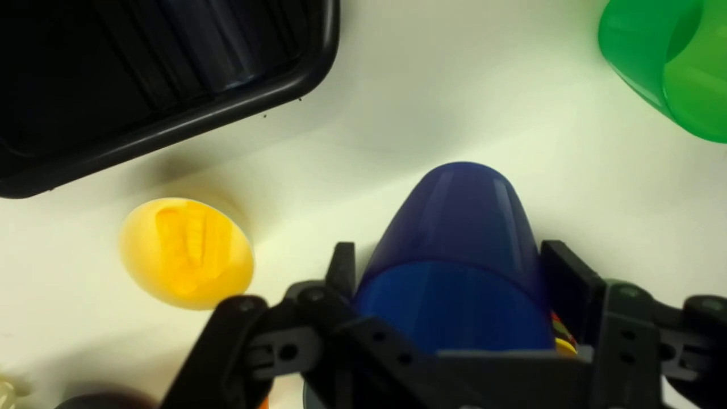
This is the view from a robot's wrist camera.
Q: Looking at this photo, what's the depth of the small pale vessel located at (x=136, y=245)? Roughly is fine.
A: ~26 centimeters
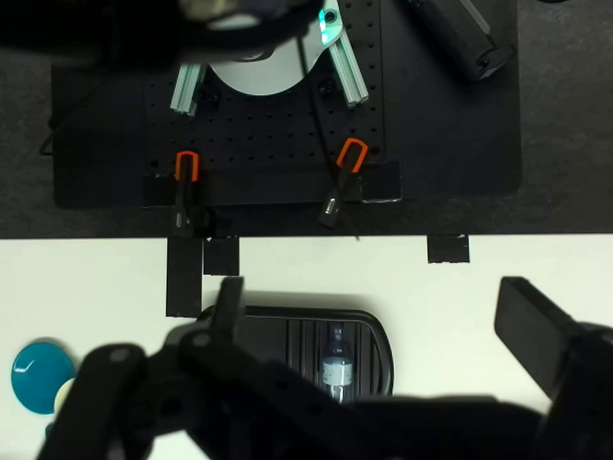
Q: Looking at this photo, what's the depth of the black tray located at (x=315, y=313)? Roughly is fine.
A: ~59 centimeters
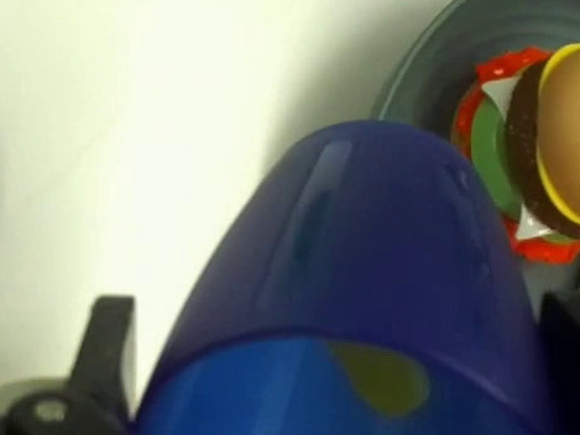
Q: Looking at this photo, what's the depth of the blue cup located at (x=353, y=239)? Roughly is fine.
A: ~15 centimeters
